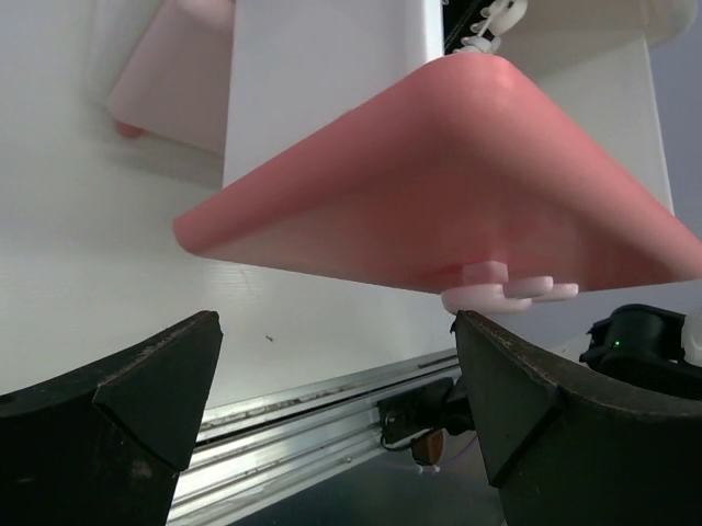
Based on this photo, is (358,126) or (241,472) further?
(241,472)

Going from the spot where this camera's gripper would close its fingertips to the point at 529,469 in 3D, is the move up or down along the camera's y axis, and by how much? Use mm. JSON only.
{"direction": "down", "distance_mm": 25}

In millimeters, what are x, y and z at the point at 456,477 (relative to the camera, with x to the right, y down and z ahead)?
(189, 382, 782)

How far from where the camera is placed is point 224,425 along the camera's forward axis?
50.6cm

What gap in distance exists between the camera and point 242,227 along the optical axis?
0.581 feet

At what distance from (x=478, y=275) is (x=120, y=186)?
1.346ft

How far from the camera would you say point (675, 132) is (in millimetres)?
715

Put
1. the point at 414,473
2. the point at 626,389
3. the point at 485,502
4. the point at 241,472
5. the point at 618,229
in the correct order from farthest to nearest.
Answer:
the point at 485,502, the point at 414,473, the point at 241,472, the point at 618,229, the point at 626,389

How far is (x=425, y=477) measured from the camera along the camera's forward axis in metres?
0.723

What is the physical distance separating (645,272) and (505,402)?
20.4 centimetres

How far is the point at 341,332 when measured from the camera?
0.654 meters

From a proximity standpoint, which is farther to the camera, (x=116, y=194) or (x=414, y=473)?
(x=414, y=473)

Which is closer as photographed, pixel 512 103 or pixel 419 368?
pixel 512 103

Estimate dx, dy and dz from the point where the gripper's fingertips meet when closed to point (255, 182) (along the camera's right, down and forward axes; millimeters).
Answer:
(-32, -49, 12)

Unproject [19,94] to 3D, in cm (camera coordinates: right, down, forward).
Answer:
(-32.9, -17.2, 41.7)

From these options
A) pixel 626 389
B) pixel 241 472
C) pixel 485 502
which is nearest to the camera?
pixel 626 389

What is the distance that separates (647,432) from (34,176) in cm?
51.5

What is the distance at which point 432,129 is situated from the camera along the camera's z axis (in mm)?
108

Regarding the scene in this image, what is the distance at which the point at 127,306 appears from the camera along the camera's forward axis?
17.86 inches

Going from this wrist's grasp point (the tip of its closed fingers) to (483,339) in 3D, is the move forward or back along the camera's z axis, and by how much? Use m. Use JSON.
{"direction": "back", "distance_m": 0.033}

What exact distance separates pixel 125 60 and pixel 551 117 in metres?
0.346

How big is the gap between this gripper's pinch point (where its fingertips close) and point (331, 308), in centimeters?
50.1

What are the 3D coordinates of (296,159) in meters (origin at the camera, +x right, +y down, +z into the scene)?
(-0.019, -0.037, 0.143)

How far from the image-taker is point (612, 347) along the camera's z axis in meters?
0.453

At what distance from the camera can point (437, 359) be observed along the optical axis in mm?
804

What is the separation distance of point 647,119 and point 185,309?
48.4 cm
